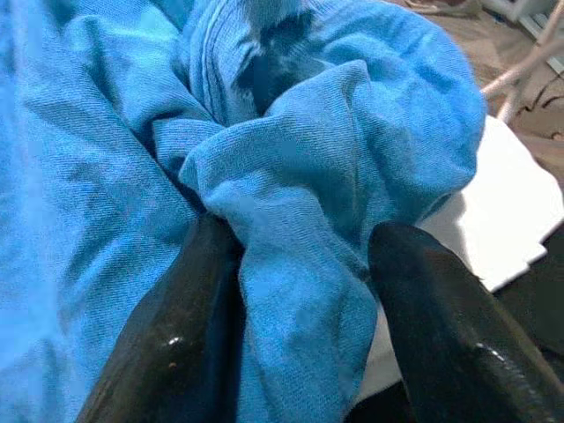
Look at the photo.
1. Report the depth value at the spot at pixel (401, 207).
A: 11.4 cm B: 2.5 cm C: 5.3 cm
A
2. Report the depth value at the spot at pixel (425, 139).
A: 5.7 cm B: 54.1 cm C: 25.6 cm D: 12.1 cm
D
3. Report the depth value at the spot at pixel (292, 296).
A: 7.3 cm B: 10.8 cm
A
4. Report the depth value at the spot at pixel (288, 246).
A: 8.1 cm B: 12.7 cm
A
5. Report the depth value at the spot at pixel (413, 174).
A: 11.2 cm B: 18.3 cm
A
